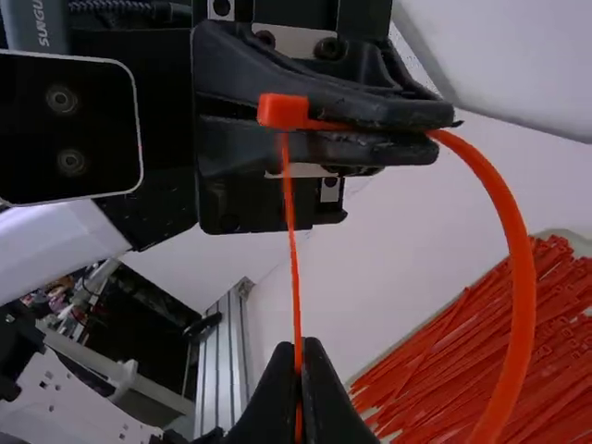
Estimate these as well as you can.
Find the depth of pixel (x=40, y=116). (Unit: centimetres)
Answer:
Approximately 10.3 cm.
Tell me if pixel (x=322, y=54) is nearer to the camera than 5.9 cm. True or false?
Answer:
False.
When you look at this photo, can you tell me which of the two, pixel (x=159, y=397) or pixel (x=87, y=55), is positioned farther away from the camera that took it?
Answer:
Pixel (x=159, y=397).
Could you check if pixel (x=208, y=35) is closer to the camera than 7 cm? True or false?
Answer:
False.
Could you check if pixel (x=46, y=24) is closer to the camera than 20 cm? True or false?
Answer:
True.
